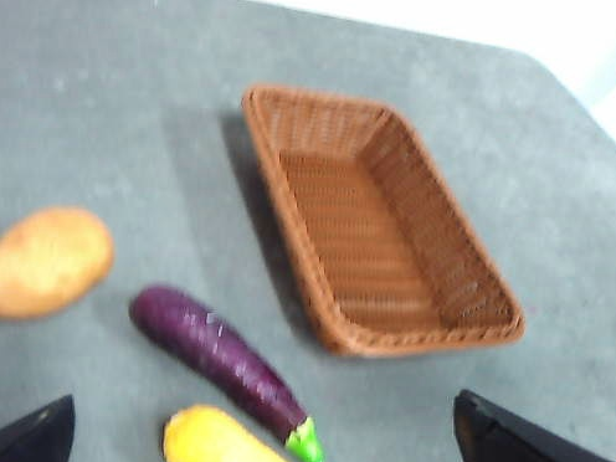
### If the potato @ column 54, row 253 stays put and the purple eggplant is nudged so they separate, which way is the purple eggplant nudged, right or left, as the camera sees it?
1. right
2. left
1

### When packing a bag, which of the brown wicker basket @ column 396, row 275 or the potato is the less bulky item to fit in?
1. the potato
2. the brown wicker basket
1

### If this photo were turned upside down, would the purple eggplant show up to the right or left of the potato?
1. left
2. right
1

